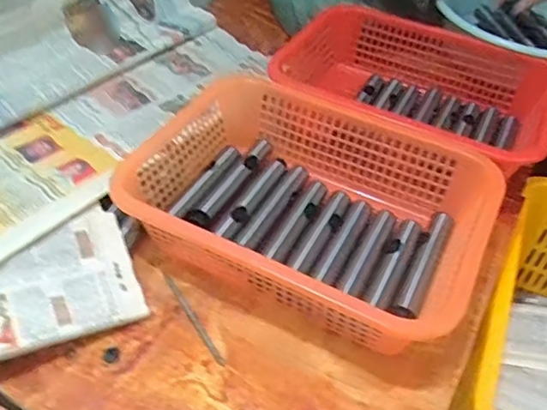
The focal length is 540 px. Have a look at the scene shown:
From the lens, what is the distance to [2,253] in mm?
482

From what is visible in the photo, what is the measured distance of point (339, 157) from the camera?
0.631 m

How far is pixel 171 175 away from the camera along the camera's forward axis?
59.0 cm

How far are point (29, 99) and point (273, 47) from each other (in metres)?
0.396

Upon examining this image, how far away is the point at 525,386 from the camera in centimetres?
77.8

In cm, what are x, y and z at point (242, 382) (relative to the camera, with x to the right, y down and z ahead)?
(-2.7, 15.4, 47.3)

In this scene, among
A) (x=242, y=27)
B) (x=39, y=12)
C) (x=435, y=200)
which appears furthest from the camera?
(x=242, y=27)

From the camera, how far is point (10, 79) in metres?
0.633

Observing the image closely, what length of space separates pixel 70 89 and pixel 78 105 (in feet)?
0.076

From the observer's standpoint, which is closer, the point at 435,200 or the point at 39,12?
the point at 435,200

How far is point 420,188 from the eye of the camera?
23.92 inches

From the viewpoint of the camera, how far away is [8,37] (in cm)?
65.0

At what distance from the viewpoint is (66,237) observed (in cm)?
52.2

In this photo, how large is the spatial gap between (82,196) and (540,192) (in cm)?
59.7

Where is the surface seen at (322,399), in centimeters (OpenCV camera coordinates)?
(4.2, 16.7, 46.6)

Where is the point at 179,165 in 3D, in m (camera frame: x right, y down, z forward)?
(-0.104, -0.043, 0.600)

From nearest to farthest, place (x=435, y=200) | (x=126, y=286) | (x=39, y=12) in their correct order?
(x=126, y=286), (x=435, y=200), (x=39, y=12)

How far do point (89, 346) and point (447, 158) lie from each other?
1.316 feet

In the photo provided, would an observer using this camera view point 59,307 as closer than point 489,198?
Yes

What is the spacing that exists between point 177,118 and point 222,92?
0.066 meters

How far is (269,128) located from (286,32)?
296 millimetres

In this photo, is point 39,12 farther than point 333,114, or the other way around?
point 39,12

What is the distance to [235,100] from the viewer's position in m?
0.642
